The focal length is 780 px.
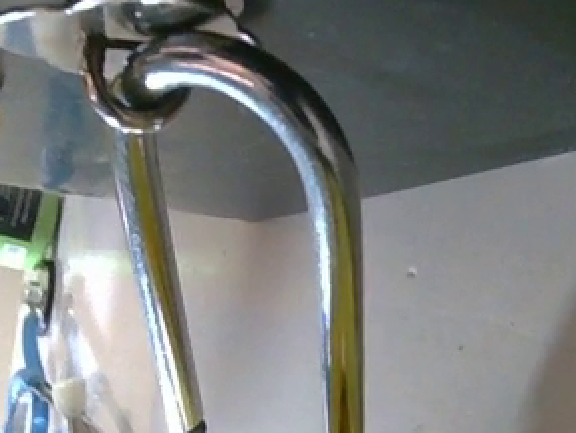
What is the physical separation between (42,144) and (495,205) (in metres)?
0.082

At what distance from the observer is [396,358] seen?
0.124 metres

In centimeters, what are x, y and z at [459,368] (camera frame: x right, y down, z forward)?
(2.4, 2.2, 10.9)

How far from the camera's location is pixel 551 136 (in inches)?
3.62

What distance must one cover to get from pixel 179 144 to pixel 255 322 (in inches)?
2.32

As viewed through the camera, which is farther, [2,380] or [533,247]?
[2,380]

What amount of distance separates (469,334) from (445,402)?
11 mm

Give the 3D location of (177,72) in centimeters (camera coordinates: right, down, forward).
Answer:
(-1.0, -1.3, 7.1)

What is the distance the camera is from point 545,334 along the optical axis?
9.4cm

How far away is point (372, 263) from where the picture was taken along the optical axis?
13.5cm

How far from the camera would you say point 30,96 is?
11.7cm

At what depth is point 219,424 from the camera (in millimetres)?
191

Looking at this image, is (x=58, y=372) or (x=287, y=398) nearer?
(x=287, y=398)

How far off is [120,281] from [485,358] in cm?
22.7

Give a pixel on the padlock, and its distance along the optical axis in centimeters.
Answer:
(340,350), 7.8 centimeters

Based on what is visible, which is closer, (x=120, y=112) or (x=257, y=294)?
(x=120, y=112)

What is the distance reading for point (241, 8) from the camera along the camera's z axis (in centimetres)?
7.5

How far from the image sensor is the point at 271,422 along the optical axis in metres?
0.164
